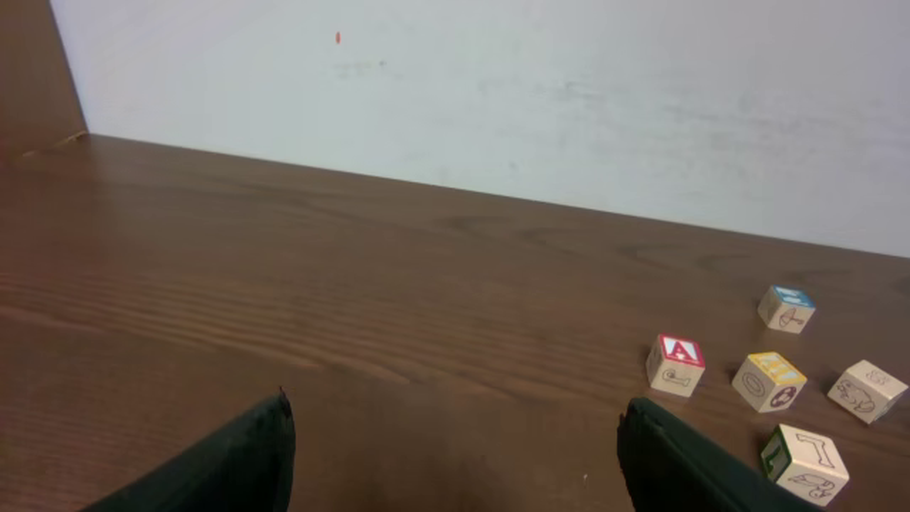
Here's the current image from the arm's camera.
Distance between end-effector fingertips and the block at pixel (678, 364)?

28.2 cm

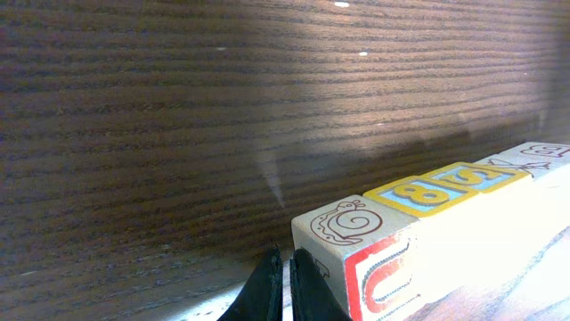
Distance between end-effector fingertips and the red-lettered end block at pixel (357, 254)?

2.9 cm

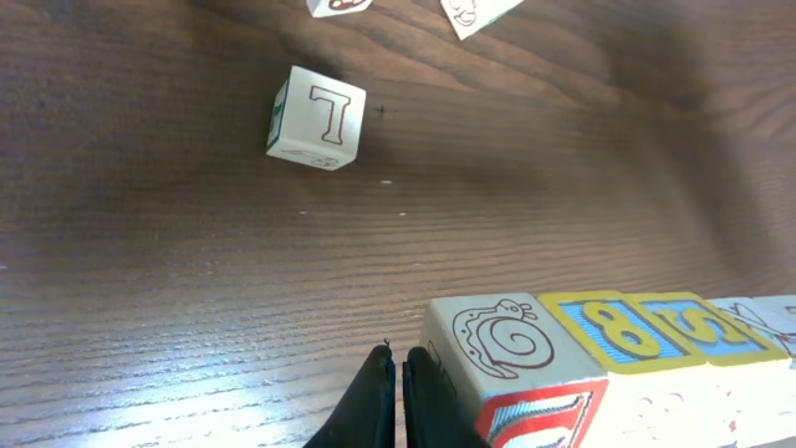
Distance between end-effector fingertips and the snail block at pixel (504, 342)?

2.7 cm

